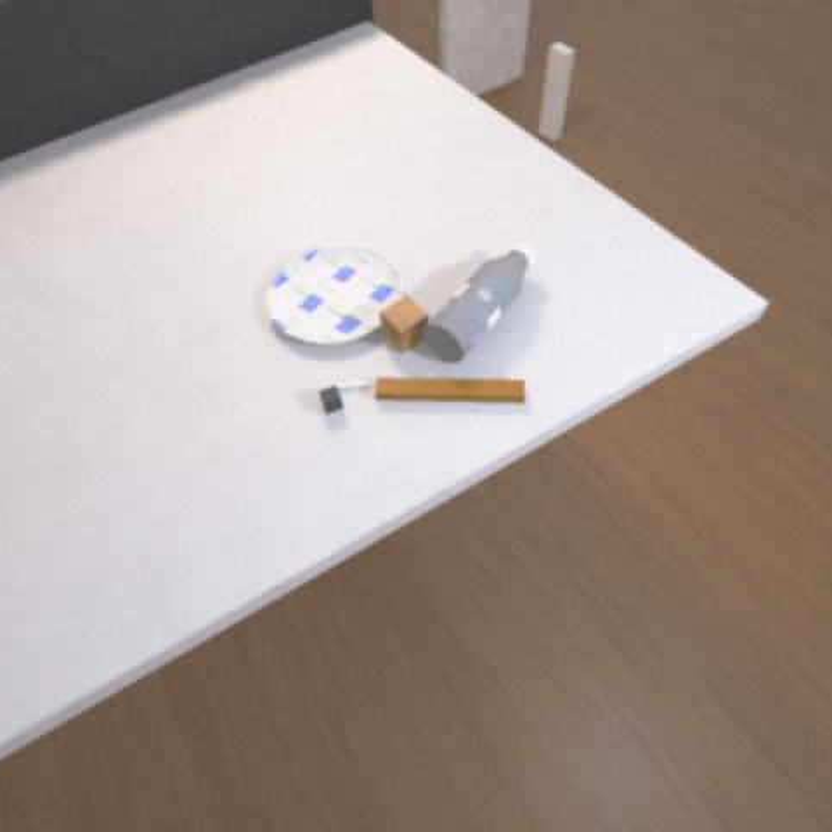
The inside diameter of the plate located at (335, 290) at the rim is 161 mm.
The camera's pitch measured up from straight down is 34°.
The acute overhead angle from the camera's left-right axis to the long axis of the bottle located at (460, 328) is 53°.
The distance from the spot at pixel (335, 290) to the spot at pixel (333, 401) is 182 mm.
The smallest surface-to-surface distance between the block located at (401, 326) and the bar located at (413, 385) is 42 mm.
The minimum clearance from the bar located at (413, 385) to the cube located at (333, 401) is 35 mm.
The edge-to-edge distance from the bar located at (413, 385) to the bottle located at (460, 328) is 22 mm.
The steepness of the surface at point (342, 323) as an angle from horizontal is 1°.
